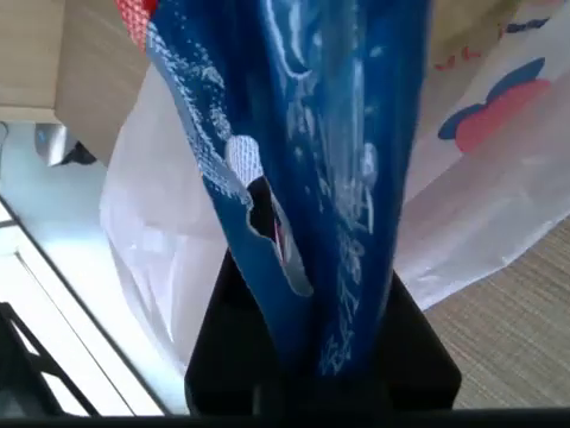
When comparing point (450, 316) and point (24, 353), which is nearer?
point (450, 316)

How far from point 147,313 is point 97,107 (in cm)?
23.6

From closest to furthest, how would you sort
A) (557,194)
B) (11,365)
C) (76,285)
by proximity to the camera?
(557,194) < (11,365) < (76,285)

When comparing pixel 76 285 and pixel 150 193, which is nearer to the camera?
pixel 150 193

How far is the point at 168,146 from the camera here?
0.643ft

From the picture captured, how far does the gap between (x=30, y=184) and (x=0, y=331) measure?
2.058 m

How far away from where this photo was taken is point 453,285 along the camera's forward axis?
19.3 centimetres

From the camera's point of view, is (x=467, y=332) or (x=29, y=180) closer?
(x=467, y=332)

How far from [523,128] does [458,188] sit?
0.112 feet

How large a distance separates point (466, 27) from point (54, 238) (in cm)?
229.3

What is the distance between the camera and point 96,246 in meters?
1.777

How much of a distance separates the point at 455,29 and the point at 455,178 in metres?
0.064

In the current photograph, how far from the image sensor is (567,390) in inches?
6.74

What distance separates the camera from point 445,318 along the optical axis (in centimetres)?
19.6

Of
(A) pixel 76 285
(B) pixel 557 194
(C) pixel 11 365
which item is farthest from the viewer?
(A) pixel 76 285

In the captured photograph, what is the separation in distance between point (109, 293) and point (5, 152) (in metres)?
1.229

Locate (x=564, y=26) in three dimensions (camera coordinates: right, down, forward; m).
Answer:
(0.102, -0.069, 0.148)

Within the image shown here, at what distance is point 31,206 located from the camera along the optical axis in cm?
213.8

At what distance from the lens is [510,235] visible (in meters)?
0.178

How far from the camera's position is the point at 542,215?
0.172 meters

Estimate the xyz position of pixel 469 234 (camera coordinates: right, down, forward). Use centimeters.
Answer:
(8.5, 1.0, 18.5)

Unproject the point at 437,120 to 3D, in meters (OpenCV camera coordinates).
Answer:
(0.068, -0.042, 0.179)

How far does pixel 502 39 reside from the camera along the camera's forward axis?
159 millimetres
